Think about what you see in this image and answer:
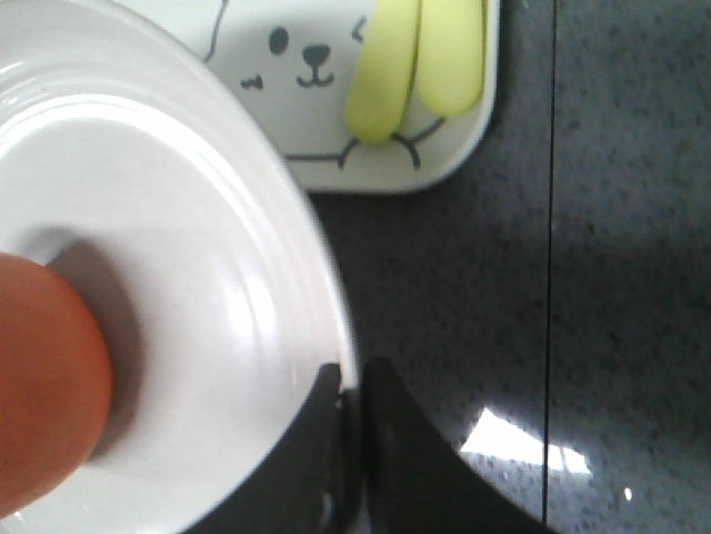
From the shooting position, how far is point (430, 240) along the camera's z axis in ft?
0.656

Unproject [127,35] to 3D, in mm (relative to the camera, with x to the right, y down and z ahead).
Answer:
(-53, -51, 130)

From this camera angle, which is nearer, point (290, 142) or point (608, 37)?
point (608, 37)

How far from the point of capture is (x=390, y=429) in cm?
8.4

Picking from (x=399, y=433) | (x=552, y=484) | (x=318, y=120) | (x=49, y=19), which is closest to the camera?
(x=399, y=433)

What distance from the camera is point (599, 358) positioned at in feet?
0.580

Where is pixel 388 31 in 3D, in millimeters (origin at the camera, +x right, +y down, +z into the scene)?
(13, -81, 200)

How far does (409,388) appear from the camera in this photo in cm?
20.0

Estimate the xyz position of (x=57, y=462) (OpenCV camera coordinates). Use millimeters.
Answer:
(-76, 53, 142)

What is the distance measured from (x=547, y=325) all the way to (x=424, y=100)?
0.289 ft

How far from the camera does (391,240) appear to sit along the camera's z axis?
0.675ft

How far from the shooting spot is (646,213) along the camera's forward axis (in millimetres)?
174

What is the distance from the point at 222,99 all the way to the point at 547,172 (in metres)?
0.114

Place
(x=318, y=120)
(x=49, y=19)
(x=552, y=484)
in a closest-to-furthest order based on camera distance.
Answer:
(x=49, y=19)
(x=552, y=484)
(x=318, y=120)

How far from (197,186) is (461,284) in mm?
99

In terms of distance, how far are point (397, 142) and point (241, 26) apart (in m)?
0.090

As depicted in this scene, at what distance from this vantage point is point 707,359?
0.166 metres

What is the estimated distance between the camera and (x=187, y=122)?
0.457 feet

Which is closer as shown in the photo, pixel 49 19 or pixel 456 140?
pixel 49 19

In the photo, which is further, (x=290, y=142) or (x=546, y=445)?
(x=290, y=142)

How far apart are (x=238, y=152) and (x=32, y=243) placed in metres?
0.079

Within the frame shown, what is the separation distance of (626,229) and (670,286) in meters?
0.022

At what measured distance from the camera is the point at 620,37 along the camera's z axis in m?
0.180
